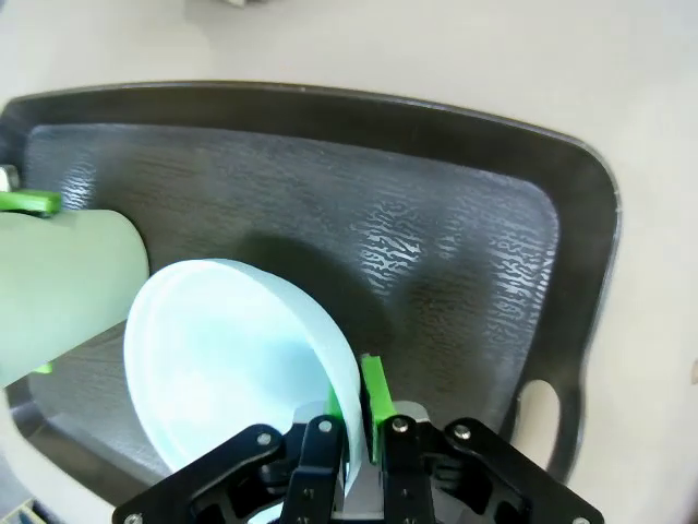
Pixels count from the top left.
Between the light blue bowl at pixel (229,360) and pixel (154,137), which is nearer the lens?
Checking pixel (154,137) against the light blue bowl at pixel (229,360), the one with less depth is the light blue bowl at pixel (229,360).
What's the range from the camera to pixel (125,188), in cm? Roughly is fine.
Pixel (125,188) lies at roughly 20 centimeters from the camera.
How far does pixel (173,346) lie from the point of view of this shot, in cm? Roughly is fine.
Pixel (173,346) appears at a camera distance of 16 centimeters.
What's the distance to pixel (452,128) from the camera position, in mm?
Along the camera's viewing axis, pixel (452,128) is 146 millimeters out.
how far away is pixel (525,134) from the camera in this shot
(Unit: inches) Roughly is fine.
Pixel (525,134) sits 5 inches from the camera.
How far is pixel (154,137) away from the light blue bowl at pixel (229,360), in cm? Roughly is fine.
The vector from pixel (154,137) to the light blue bowl at pixel (229,360) has a length of 13 centimeters.
